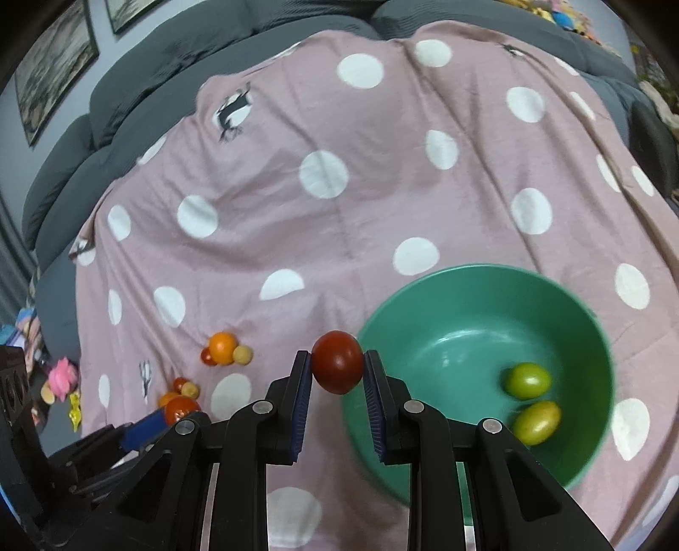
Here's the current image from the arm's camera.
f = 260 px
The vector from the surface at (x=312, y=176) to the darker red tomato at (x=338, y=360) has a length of 297 mm.
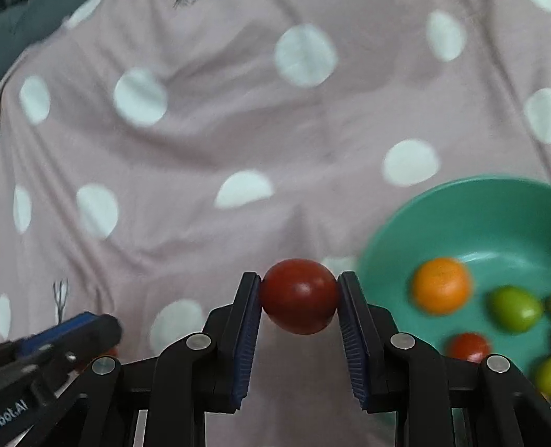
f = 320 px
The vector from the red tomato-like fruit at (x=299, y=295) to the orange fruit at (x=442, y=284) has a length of 146 mm.
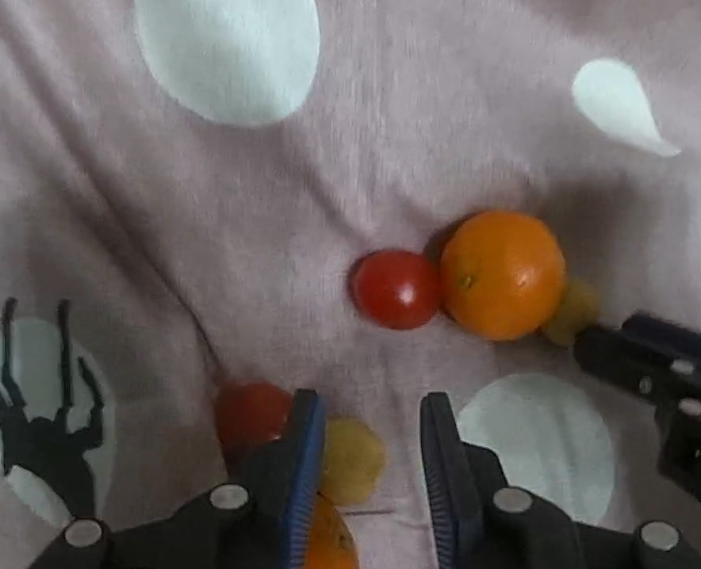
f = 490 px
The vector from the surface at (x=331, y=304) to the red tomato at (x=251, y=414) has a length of 50 mm.
